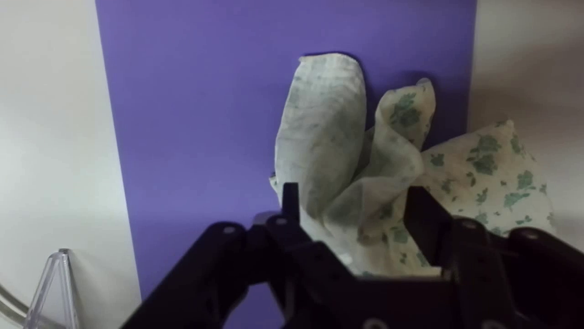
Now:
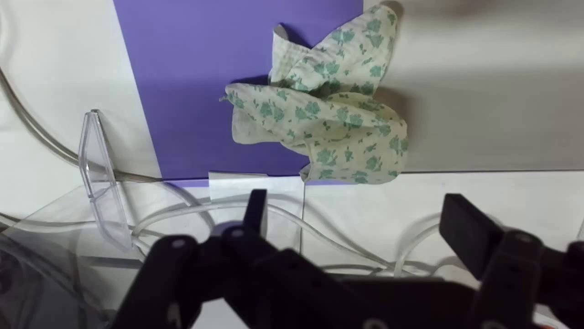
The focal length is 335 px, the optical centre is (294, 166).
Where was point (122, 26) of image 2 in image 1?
[119, 143]
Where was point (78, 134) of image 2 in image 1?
[35, 283]
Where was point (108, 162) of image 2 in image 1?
[72, 322]
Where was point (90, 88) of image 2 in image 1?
[62, 221]
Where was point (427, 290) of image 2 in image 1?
on the gripper
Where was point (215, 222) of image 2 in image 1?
out of view
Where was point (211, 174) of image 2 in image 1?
out of view
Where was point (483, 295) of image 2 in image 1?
on the gripper
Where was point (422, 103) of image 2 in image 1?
hidden
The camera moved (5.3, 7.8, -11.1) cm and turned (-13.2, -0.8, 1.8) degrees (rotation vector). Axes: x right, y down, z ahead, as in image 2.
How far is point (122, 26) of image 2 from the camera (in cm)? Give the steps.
Match in image 1: (119, 143)
Lens distortion: small
Corrected for the turn = (119, 143) rotated by (13.2, 0.8, -1.8) degrees = (116, 69)
Disparity in y = 69 - 26 = 43 px
Pixels from centre = 69 - 166 = -97 px
Depth = (focal length * move down - pixels from centre * move ahead) / disparity = (335 * 7.8 - (-97) * (-11.1)) / 43 = (2613 - 1076.7) / 43 = 1536.3 / 43 = 35.7 cm
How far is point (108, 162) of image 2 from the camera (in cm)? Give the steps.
Match in image 1: (72, 322)
Lens distortion: small
Corrected for the turn = (72, 322) rotated by (13.2, 0.8, -1.8) degrees = (99, 241)
Disparity in y = 241 - 162 = 79 px
Pixels from centre = 241 - 166 = 75 px
Depth = (focal length * move down - pixels from centre * move ahead) / disparity = (335 * 7.8 - 75 * (-11.1)) / 79 = (2613 - (-832.5)) / 79 = 3445.5 / 79 = 43.6 cm
